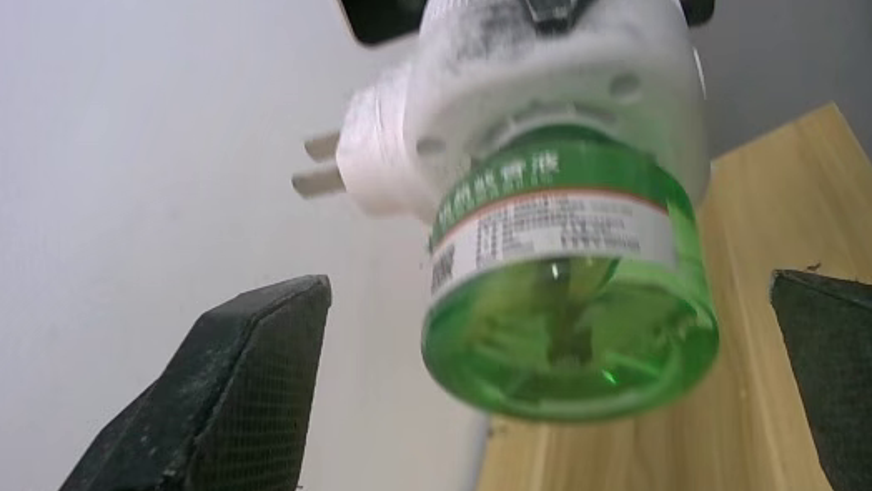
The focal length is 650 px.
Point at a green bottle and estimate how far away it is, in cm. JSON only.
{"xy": [553, 247], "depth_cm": 8.4}
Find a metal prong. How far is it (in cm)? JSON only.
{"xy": [312, 183], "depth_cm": 14.2}
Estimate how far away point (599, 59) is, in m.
0.10
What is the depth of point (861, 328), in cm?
8.0
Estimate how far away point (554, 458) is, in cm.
42.0
